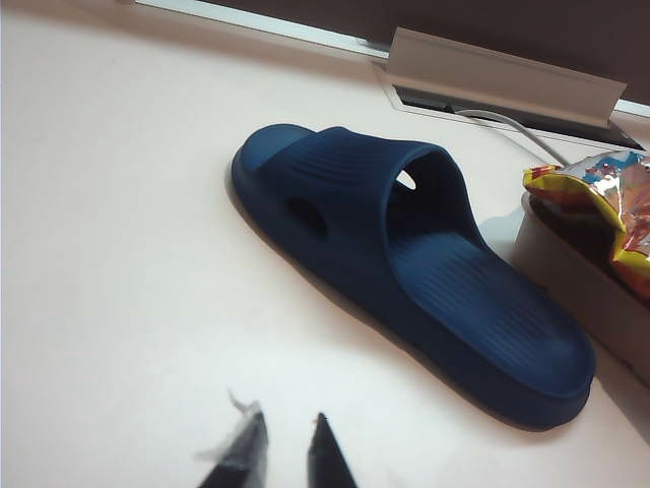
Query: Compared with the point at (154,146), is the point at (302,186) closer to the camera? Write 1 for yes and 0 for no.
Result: 1
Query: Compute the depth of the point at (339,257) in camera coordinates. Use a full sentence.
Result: The estimated depth of the point at (339,257) from the camera is 0.264 metres.
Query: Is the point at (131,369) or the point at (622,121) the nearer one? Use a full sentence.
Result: Between the point at (131,369) and the point at (622,121), the one that comes first in depth is the point at (131,369).
